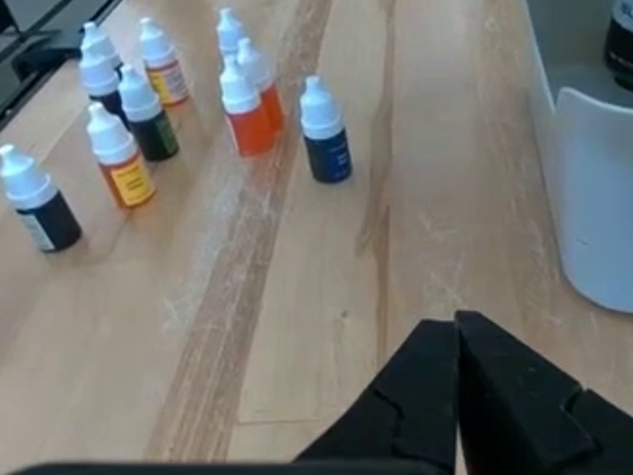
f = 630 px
Taking 500 millimetres as the threshold, is the point at (323, 234) beyond it from the camera?
[a] Yes
[b] No
-> b
Given 100 millimetres, is the point at (39, 383) nearer the camera than that?
[a] Yes
[b] No
-> b
camera to the point at (217, 109) distance pls
[a] 175 millimetres
[b] 365 millimetres
-> b
